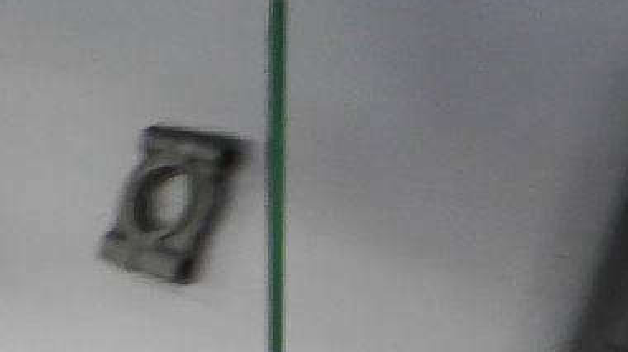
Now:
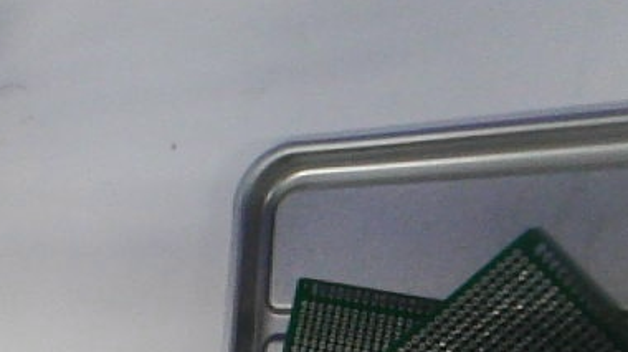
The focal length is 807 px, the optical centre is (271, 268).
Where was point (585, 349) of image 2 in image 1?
out of view
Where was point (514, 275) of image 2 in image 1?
out of view
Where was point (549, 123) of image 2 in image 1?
out of view
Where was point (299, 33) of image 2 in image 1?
out of view
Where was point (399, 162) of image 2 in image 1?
out of view
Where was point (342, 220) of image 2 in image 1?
out of view
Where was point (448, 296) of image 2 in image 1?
out of view
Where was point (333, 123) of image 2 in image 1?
out of view
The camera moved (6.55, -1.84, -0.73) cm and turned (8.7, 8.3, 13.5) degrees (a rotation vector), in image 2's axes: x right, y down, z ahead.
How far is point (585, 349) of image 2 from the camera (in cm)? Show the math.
In image 1: out of view, so can't triangulate
Depth by eye ≈ 18.3 cm
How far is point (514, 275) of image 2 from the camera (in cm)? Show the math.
In image 1: out of view, so can't triangulate
Depth by eye ≈ 19.2 cm
